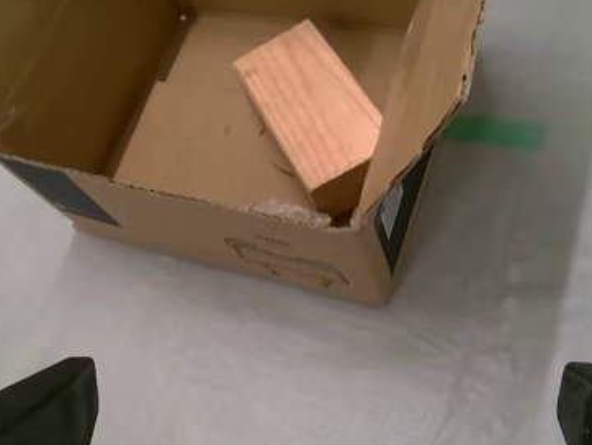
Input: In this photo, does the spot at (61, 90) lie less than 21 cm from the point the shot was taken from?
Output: no
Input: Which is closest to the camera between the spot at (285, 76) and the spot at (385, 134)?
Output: spot at (385, 134)
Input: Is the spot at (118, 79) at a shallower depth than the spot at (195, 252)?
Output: no
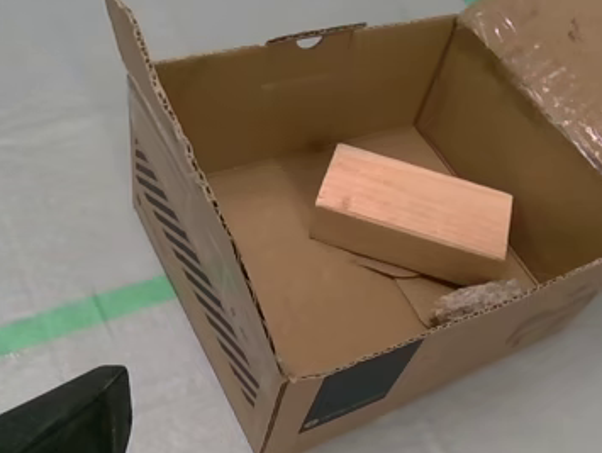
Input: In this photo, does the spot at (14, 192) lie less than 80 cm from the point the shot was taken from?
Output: yes
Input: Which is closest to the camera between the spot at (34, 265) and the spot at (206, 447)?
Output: spot at (206, 447)
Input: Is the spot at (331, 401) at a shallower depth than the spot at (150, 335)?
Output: yes
